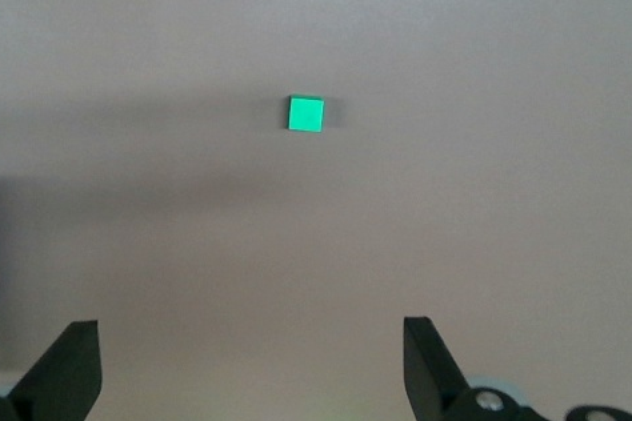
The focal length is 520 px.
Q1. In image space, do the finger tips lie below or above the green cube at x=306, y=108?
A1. below

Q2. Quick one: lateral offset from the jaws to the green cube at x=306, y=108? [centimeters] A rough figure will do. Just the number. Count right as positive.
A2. 4

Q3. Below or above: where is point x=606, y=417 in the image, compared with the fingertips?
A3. below

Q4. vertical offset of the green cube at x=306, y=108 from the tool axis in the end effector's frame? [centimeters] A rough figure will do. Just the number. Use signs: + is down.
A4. -5

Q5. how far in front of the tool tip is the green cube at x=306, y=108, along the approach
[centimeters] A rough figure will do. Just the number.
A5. 41

